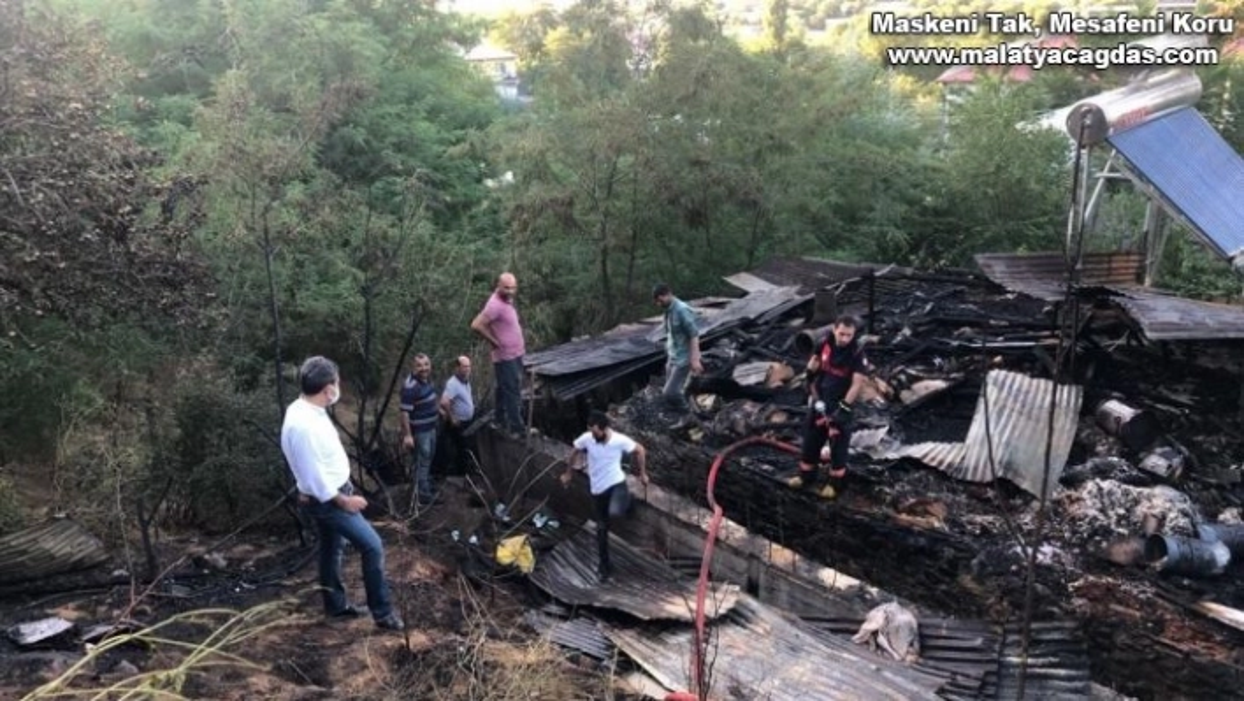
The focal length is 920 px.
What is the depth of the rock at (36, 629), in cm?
528.9
